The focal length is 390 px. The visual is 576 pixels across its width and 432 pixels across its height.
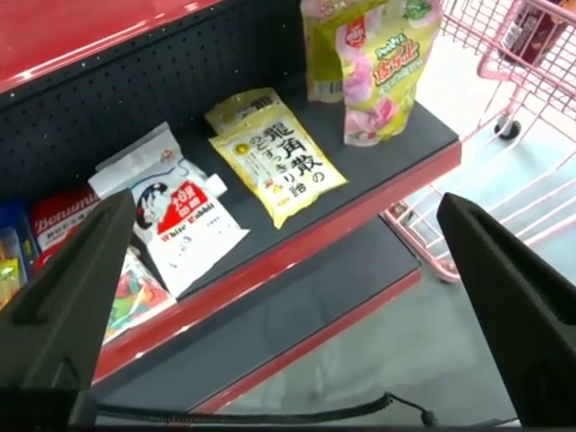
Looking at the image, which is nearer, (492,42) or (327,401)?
(492,42)

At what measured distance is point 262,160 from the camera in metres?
0.61

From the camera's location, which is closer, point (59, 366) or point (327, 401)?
point (59, 366)

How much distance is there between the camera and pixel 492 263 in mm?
102

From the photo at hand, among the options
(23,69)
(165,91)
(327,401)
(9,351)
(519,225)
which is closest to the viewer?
(9,351)

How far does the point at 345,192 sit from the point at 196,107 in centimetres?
29.5

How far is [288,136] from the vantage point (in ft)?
2.10

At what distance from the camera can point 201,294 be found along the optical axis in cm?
54.1

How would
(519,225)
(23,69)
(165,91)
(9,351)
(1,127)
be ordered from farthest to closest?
1. (519,225)
2. (165,91)
3. (1,127)
4. (23,69)
5. (9,351)

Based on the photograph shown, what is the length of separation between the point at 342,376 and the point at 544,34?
766 mm

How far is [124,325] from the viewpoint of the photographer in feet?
1.66

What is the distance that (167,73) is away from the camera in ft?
2.00

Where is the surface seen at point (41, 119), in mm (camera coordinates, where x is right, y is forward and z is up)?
(-350, 545, 137)

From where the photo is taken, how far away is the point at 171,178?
1.902 ft

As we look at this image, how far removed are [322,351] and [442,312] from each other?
32.0cm

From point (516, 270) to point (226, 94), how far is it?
2.178 feet

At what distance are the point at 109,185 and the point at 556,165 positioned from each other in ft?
3.99

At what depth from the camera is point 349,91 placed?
575 mm

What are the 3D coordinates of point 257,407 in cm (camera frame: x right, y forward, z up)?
(-7.1, 91.4, -44.8)

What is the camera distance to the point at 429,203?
1120 mm

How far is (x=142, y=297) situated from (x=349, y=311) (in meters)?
0.54

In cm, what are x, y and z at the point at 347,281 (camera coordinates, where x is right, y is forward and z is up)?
(14.1, 95.7, -15.8)

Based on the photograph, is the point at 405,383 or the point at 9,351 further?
the point at 405,383
